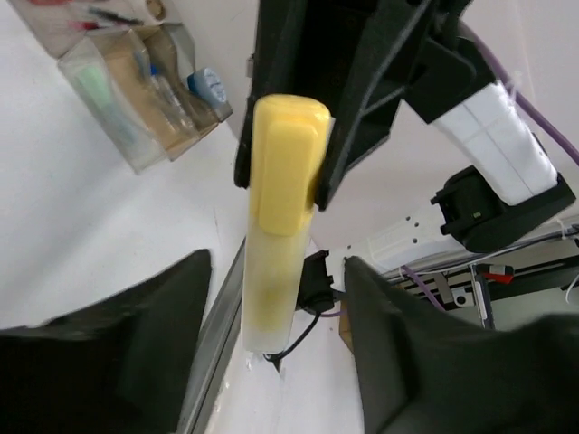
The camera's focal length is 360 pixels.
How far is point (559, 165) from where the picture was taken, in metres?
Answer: Roughly 0.705 m.
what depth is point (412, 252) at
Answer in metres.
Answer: Roughly 0.481 m.
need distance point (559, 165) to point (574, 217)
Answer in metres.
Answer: Roughly 0.134 m.
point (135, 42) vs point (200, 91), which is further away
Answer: Point (200, 91).
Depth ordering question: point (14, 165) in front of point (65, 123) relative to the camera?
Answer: Yes.
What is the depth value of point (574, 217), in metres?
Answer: Roughly 0.754 m.
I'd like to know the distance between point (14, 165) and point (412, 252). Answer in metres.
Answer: Roughly 0.460 m.
